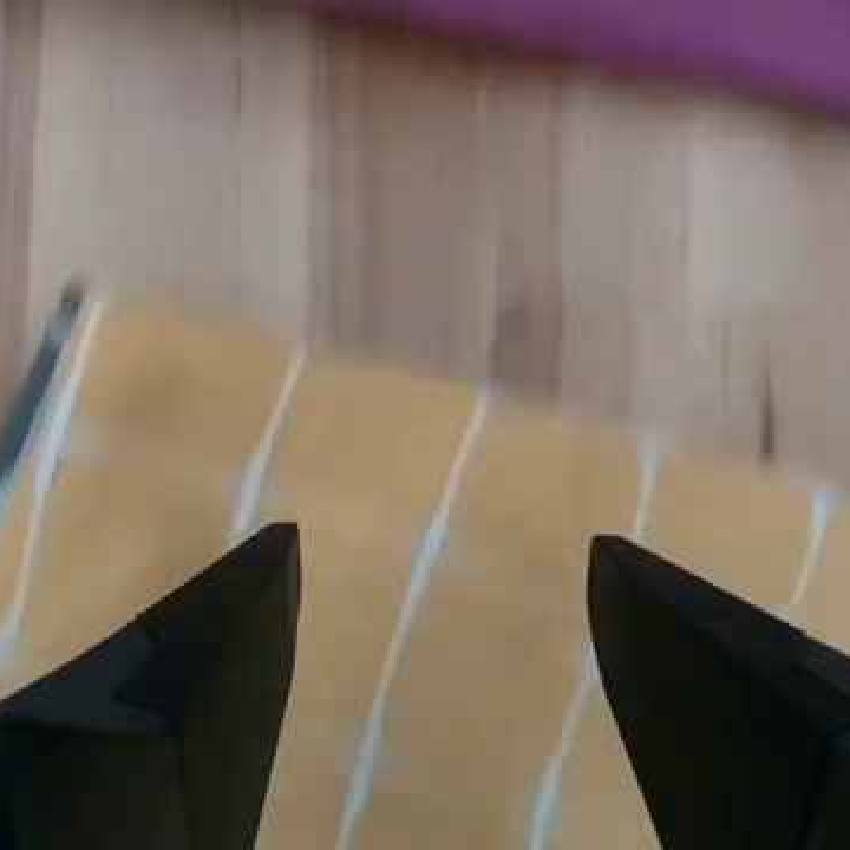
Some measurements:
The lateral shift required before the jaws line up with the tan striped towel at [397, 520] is 6 millimetres left.
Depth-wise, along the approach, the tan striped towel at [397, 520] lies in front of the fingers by 36 millimetres.
